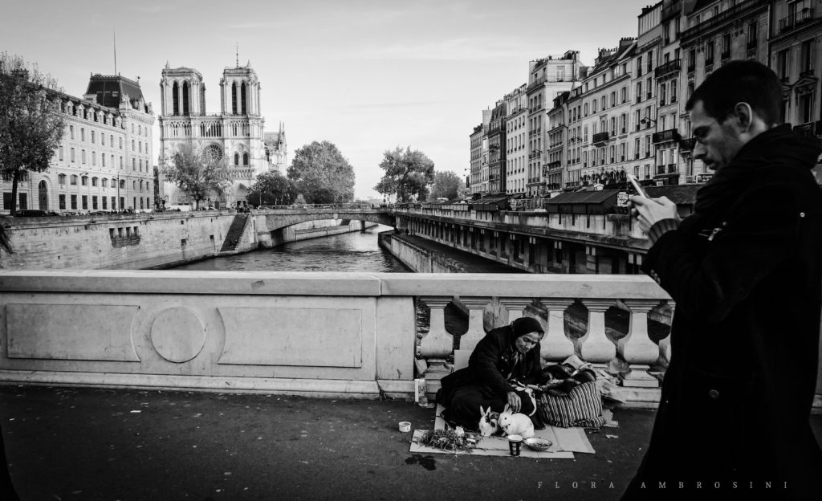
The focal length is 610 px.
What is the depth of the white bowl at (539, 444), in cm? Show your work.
Opposite edges: (523, 443), (552, 444)
Actual span ≈ 18.0 cm
Span in the image = √((552 - 523)² + (444 - 443)²) = 29 px
Depth = focal length · actual span / span in the image = 610 · 18.0 / 29 = 378.6 cm
